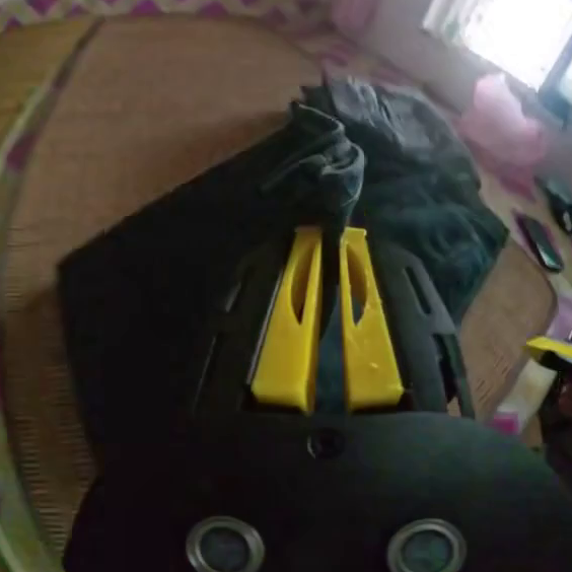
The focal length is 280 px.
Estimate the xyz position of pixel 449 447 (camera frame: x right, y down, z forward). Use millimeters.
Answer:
(31, 35, 48)

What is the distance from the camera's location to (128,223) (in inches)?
16.05

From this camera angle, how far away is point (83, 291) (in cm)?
33.9

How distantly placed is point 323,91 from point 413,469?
26.82 inches

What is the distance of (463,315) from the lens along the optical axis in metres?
0.44

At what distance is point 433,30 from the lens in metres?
1.03

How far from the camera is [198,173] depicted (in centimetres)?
49.5

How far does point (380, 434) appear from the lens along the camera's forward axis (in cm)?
5.3

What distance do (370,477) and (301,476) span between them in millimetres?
13

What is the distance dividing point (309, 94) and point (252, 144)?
0.615 feet

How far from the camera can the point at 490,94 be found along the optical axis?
2.292ft

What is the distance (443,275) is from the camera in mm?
460

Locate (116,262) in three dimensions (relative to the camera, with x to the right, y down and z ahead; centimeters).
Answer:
(-23.8, -2.3, 37.1)

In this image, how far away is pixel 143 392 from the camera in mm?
296

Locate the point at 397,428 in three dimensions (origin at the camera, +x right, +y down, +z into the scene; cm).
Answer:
(2.1, 3.0, 5.3)
